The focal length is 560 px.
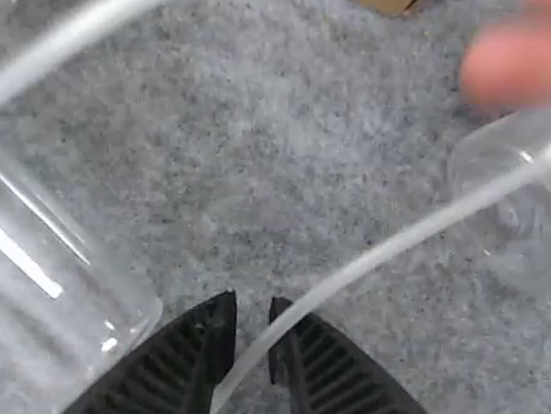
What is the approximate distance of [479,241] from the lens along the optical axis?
0.493 ft

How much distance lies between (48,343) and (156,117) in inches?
2.36

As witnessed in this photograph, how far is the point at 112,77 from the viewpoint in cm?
13.9

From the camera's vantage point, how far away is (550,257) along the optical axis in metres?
0.153

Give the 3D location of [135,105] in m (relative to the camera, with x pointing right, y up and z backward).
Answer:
(-0.035, 0.025, -0.140)

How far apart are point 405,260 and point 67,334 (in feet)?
0.281

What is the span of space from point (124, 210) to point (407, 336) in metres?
0.079

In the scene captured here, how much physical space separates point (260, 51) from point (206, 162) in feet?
0.106

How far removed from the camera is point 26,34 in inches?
5.40

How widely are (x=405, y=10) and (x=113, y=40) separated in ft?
0.250

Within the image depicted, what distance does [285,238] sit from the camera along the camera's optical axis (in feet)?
0.467

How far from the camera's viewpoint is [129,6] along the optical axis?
14.1 centimetres

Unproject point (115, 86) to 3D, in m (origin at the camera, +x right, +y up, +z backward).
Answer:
(-0.039, 0.030, -0.139)

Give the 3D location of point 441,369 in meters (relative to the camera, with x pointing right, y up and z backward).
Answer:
(0.043, -0.042, -0.145)

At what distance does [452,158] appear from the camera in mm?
151

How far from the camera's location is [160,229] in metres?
0.138

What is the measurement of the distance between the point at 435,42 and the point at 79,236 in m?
0.105

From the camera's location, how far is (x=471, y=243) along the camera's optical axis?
0.150 meters
